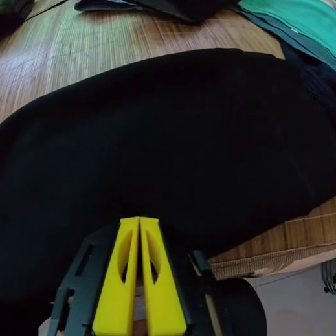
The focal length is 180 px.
Tell me how far into the scene the point at 100,126 sits, measured from the camera. Reply in plain English.
Answer:
Measured from the camera, the point at 100,126 is 24.2 cm away.
Depth order question: does the point at 212,235 come after the black pants at pixel 143,152 going away from the camera? (Y/N)
Answer:
N.
Guess how far the point at 292,297 is from the lens. Reply in plain English.
Answer:
The point at 292,297 sits 73.6 cm from the camera.
How far back from the lens is the point at 127,114? Reply in plain English.
Answer:
In camera coordinates, the point at 127,114 has a depth of 24.8 cm.
Say how far the black pants at pixel 143,152 is from the point at 7,154. Reply in plain English.
Answer:
From the black pants at pixel 143,152 to the point at 7,154 it is 22.0 cm.
I want to know how far the point at 7,154 is from the camera. Reply in plain English.
Answer:
The photo places the point at 7,154 at a depth of 22.2 cm.
Looking at this photo, what's the depth of the point at 191,110? Reply in plain English.
Answer:
The distance between the lens and the point at 191,110 is 24.7 cm.
